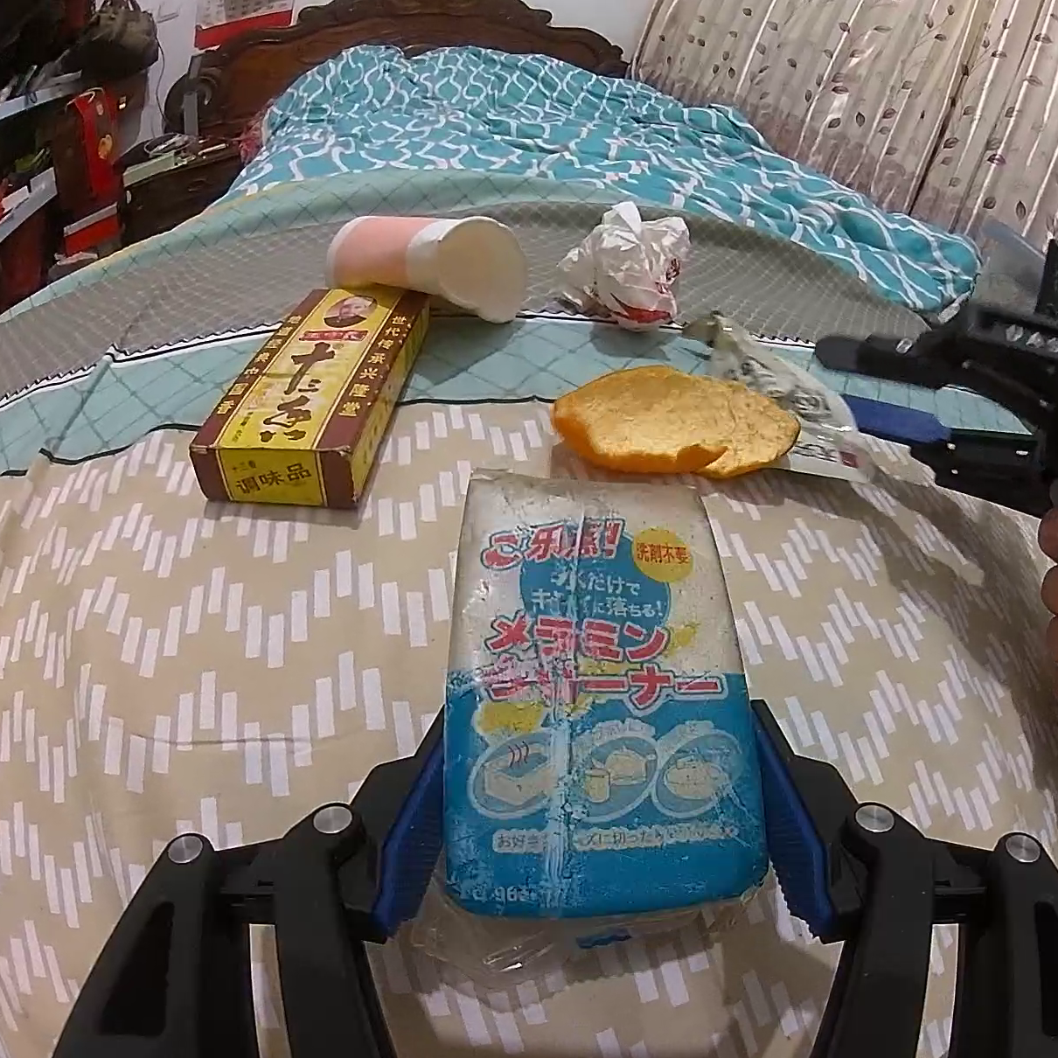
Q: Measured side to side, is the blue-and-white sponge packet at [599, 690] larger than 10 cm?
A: no
